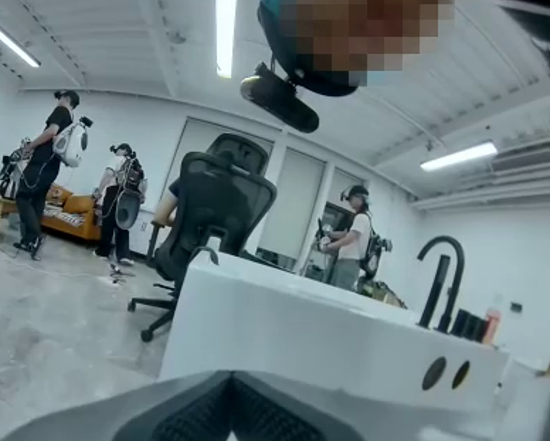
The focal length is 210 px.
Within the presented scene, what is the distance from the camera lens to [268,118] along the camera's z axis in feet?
11.490

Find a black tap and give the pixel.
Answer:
(440, 280)

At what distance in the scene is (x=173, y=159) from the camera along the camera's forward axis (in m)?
3.275

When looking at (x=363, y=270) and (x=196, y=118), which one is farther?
(x=196, y=118)

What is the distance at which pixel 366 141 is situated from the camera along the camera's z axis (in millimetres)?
3594

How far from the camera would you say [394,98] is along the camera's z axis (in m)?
2.520

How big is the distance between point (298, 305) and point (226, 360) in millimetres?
154

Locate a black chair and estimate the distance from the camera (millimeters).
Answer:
(220, 207), 1057 millimeters

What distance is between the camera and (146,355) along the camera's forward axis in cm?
72.2

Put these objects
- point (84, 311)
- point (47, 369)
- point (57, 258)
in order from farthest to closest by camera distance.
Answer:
point (57, 258) → point (84, 311) → point (47, 369)

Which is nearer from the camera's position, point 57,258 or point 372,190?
point 57,258

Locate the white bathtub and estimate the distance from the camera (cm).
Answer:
(333, 328), 35.5 cm

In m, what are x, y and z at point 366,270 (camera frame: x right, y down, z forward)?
(0.859, 0.431, 1.943)

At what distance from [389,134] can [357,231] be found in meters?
2.111

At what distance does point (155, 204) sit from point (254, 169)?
2.662m

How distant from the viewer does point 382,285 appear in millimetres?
2883

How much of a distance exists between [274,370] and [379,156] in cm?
421.4

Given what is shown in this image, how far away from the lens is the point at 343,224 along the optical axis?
407.1 cm

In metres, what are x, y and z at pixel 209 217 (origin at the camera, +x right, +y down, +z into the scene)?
(-0.328, -0.021, 1.047)

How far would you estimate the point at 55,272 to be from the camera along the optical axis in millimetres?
1080
